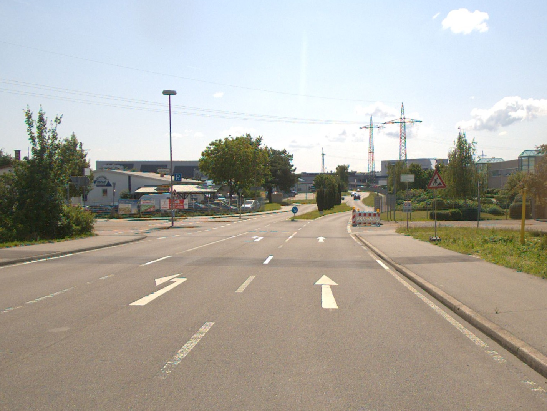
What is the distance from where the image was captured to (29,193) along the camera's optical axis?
2706 centimetres

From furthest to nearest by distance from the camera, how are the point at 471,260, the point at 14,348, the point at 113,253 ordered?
the point at 113,253 > the point at 471,260 > the point at 14,348

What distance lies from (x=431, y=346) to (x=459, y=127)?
5890 centimetres

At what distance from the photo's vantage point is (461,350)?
6.84 m

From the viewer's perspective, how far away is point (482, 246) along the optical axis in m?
21.6

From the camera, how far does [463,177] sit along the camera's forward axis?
61454mm

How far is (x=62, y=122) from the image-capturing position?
28.2m

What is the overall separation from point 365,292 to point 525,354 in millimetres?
5402

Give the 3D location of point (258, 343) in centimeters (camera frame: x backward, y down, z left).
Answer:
(-718, 152, 17)

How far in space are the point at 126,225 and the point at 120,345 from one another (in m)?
49.4

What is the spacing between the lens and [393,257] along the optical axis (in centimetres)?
1859

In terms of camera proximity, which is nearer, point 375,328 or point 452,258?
point 375,328

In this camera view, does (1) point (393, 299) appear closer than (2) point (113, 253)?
Yes

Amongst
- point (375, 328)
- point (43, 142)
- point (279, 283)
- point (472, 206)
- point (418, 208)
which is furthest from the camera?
point (418, 208)

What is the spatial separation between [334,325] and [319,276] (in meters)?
5.89

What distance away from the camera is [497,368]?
5.99m

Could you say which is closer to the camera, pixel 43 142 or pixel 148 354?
pixel 148 354

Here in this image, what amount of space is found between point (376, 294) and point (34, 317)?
18.7ft

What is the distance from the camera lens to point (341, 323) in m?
8.46

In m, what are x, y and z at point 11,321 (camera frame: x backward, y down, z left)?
(-8.71, 1.51, 3.56)

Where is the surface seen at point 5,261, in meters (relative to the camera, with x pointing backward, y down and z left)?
(-17.21, 1.45, 7.18)

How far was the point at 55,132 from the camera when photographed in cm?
2832

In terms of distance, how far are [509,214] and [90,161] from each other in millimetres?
38981
